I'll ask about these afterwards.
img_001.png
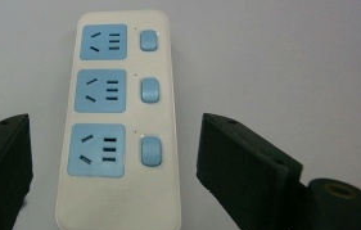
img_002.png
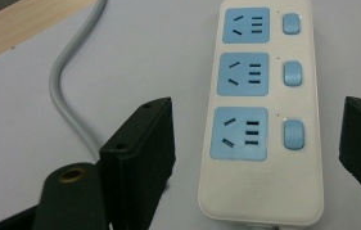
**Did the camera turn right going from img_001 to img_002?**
No.

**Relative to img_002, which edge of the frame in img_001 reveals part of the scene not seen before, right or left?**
Right.

